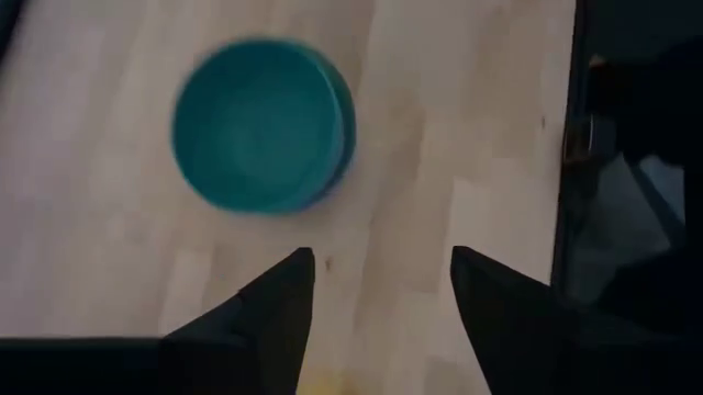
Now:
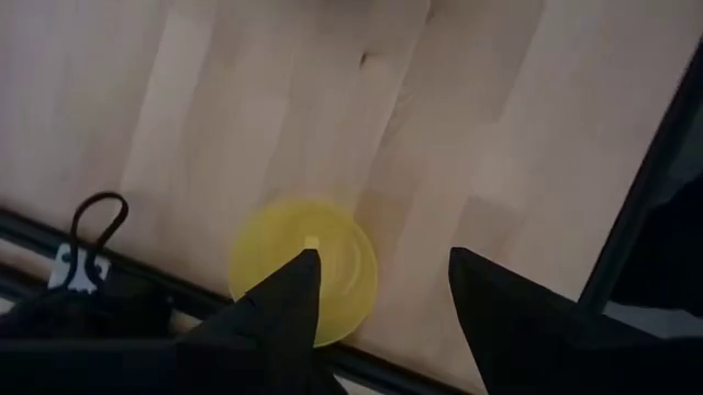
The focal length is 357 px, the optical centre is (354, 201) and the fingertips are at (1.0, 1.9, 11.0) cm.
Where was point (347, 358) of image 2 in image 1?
out of view
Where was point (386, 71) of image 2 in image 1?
[347, 271]
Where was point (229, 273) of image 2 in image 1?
out of view
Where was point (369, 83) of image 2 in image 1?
[337, 282]
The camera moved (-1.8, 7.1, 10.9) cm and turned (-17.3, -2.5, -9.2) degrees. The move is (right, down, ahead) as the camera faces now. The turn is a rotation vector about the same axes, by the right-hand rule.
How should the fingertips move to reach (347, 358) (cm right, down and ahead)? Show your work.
Same point in image 1: out of view, so can't triangulate
Estimated depth ≈ 31.3 cm
Right of the camera = (x - centre x) * depth / focal length = (347 - 354) * 31.3 / 357 = -0.6 cm
Down from the camera = (y - centre y) * depth / focal length = (358 - 201) * 31.3 / 357 = 13.8 cm
From the fingertips = (right, down, depth) - fingertips = (-0.6, 13.8, 31.3) - (1.0, 1.9, 11.0) = (-1.6, 11.9, 20.3) cm
Between the fingers? no
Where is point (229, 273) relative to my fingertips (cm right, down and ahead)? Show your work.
Same point in image 1: out of view, so can't triangulate
Estimated depth ≈ 32.5 cm
Right of the camera ≈ -11.5 cm
Down from the camera ≈ 6.7 cm
From the fingertips = (right, down, depth) - fingertips = (-11.5, 6.7, 32.5) - (1.0, 1.9, 11.0) = (-12.5, 4.8, 21.5) cm
Between the fingers? no
